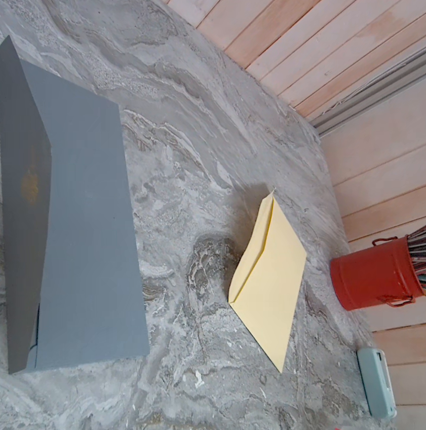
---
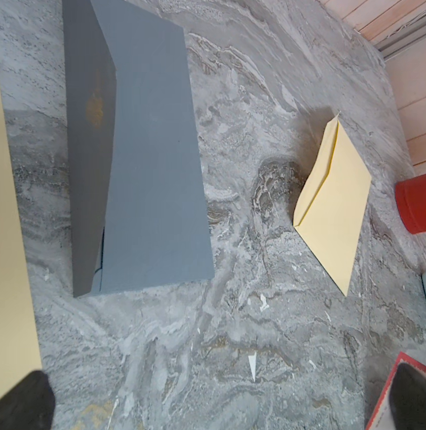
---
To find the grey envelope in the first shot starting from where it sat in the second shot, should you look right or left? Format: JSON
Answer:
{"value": "left"}
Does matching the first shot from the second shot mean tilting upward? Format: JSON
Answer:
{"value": "yes"}
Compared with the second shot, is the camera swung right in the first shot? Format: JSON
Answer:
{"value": "yes"}
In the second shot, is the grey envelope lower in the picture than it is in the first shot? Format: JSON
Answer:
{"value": "no"}
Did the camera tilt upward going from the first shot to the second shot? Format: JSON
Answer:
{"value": "no"}
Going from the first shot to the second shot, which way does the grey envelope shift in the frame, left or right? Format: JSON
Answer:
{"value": "right"}
